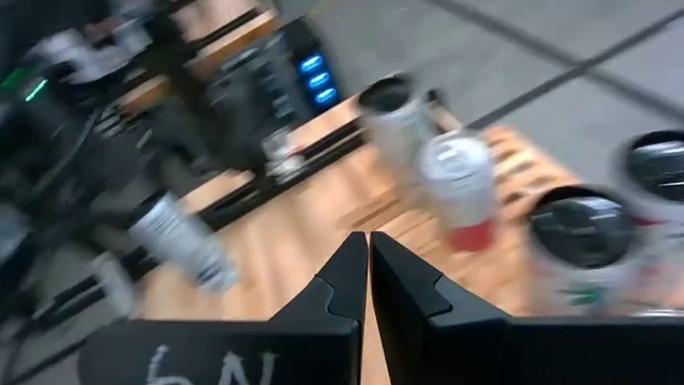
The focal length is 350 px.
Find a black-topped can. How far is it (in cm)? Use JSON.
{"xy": [583, 231], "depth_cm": 17.9}
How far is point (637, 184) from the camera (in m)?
0.191
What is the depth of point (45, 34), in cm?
36.0
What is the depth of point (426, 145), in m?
0.310
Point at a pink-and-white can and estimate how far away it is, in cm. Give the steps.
Location: (454, 159)
Endpoints: (432, 202), (494, 181)
Span in pixels = sqrt((494 - 432)^2 + (202 - 181)^2) = 65 px
True span ≈ 5.2 cm
Distance = focal length * true span / span in pixels = 350 * 5.2 / 65 = 28.0 cm
